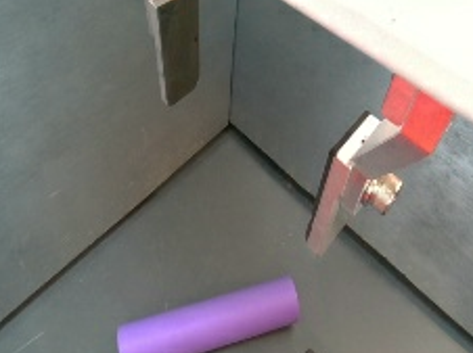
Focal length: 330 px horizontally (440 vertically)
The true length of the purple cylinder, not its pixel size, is fifteen centimetres.
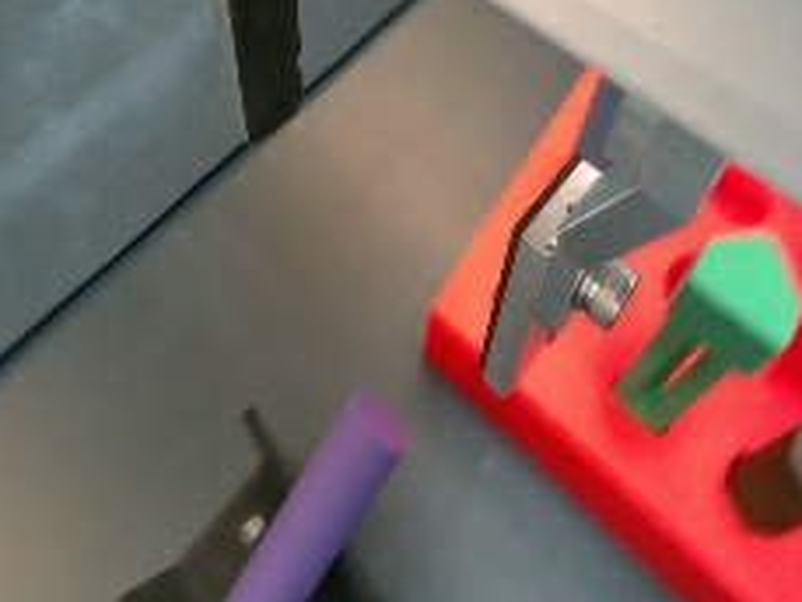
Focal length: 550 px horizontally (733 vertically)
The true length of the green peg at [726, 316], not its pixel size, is ten centimetres.
